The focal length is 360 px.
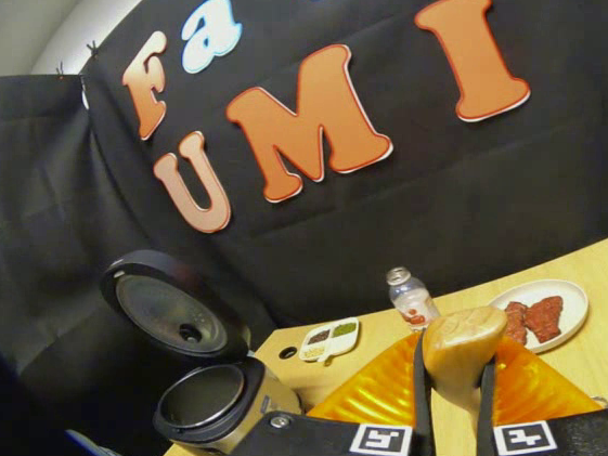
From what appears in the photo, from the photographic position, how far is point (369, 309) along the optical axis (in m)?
0.87

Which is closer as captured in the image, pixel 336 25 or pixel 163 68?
pixel 336 25

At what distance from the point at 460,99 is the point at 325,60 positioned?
0.31m

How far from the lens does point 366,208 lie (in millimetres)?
761

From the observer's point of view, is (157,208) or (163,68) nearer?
(163,68)

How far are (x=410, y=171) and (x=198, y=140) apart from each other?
58.3cm

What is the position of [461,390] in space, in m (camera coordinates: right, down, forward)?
(0.050, 0.071, 0.108)

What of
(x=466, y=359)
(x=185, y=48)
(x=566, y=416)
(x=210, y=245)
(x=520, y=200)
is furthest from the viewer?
(x=210, y=245)

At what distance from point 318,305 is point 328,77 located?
2.134ft

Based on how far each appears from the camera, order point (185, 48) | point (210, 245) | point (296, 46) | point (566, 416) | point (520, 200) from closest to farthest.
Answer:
1. point (566, 416)
2. point (520, 200)
3. point (296, 46)
4. point (185, 48)
5. point (210, 245)

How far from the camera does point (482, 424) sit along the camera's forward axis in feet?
0.24

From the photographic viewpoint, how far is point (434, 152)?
0.65m

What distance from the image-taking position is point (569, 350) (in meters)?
0.36

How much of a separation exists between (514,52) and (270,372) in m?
0.82

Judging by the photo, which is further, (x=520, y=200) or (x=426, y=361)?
(x=520, y=200)

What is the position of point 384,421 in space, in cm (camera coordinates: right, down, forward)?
(1.5, 6.3, 8.4)

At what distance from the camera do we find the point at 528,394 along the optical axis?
0.08 meters

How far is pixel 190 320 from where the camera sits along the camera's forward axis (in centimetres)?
57.4

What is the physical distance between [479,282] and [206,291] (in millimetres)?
584

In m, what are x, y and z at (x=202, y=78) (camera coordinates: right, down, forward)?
(-0.313, -0.421, 0.844)

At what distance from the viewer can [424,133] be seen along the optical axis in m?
0.65

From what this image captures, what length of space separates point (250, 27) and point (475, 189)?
69.5 cm

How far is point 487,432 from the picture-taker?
0.224 feet
